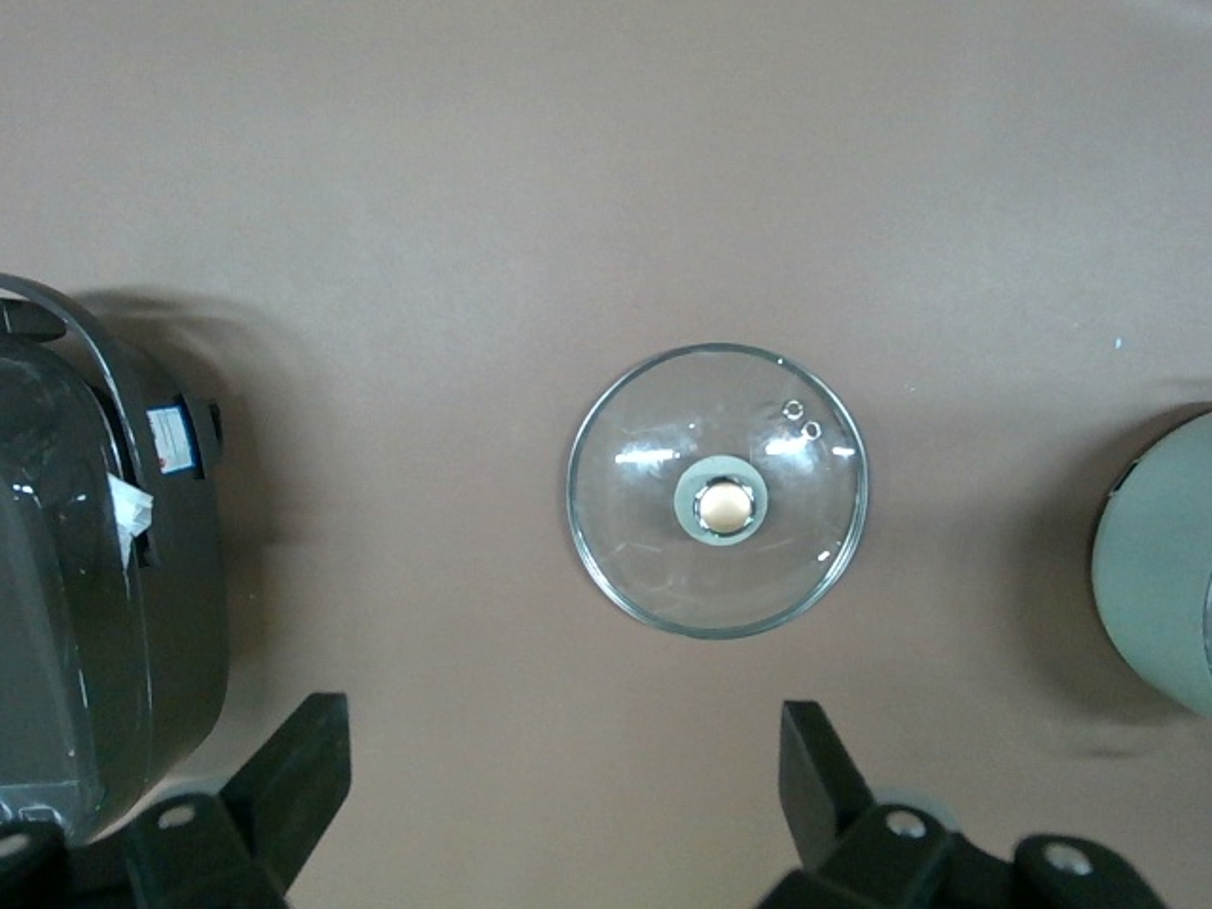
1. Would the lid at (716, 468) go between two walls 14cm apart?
no
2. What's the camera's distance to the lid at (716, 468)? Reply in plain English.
The distance between the lens and the lid at (716, 468) is 55.1cm.
